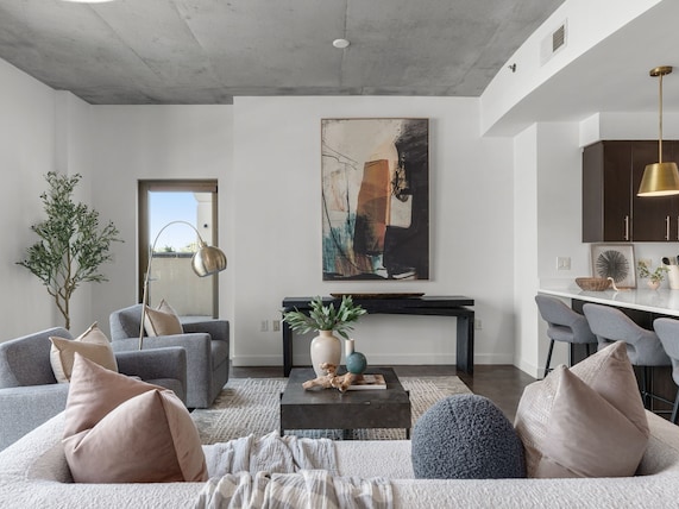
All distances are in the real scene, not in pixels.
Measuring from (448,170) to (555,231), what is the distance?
4.20 ft

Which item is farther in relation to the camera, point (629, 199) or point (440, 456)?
point (629, 199)

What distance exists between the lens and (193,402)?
372 cm

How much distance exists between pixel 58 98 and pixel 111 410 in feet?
16.2

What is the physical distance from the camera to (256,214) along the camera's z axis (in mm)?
5417

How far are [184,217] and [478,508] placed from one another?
534 centimetres

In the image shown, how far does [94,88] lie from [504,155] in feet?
14.3

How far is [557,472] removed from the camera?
1192mm

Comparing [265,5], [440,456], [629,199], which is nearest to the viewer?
[440,456]

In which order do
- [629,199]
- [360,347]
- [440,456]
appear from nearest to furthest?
[440,456] < [629,199] < [360,347]

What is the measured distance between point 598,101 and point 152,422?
435 centimetres

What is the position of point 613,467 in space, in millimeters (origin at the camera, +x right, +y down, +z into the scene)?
(650, 507, 1192)

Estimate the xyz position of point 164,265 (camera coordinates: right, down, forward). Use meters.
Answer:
(-2.01, 0.13, 5.80)

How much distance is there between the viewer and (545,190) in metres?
4.86

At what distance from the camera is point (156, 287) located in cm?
581

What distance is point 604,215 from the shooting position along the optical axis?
4.58 m

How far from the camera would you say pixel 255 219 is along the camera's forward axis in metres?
5.41

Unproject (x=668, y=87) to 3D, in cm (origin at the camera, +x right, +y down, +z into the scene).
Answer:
(255, -129, 389)

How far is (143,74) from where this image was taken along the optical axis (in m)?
4.74

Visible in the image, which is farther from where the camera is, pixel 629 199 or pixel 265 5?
pixel 629 199

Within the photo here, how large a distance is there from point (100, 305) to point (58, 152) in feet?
5.65

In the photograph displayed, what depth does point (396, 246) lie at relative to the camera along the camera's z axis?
5.37 metres
